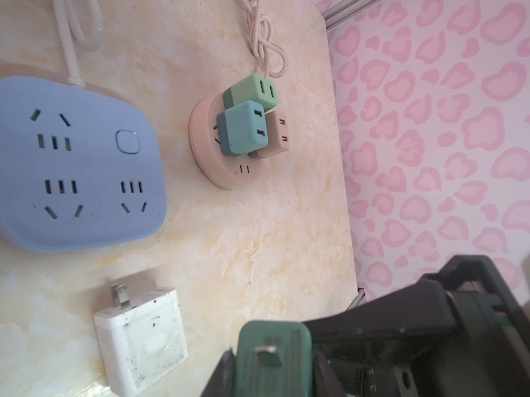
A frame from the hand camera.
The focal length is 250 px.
Q1. Sliding the blue socket block @ (x=242, y=122) straight sideways in the image until it meets the white square adapter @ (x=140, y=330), which direction would it travel: right or left?
A1. left

Q2. If the arm was aimed at the blue socket block @ (x=242, y=122) but stopped at the white square adapter, on which side of its target did it miss, right or left?
A2. left

Q3. If y grows downward from the top of the photo, does the white square adapter have a smaller y than the blue socket block @ (x=242, y=122)?
A3. no

